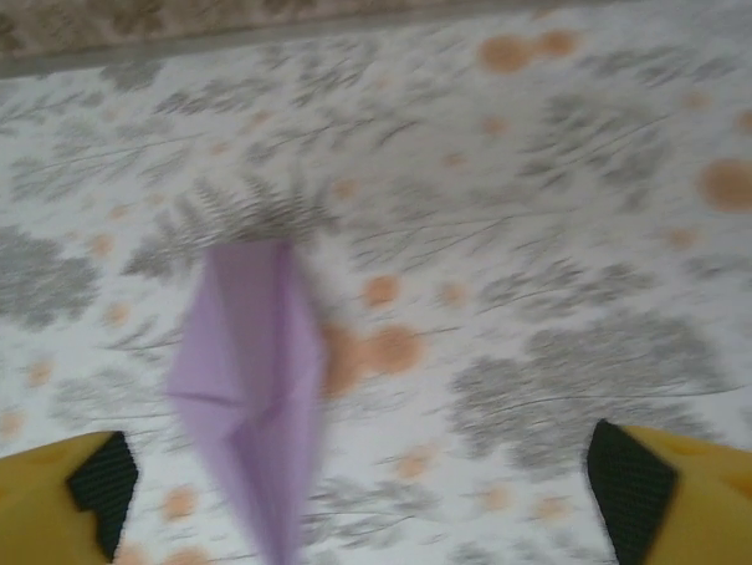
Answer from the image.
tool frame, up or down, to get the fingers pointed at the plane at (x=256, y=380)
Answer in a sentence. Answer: In the end effector's frame, the vertical direction toward the plane at (x=256, y=380) is down.
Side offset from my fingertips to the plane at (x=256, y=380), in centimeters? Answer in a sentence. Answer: Compared with the fingertips, the plane at (x=256, y=380) sits off to the side by 6.0 cm to the left.
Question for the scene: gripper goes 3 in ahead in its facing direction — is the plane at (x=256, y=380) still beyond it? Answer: yep
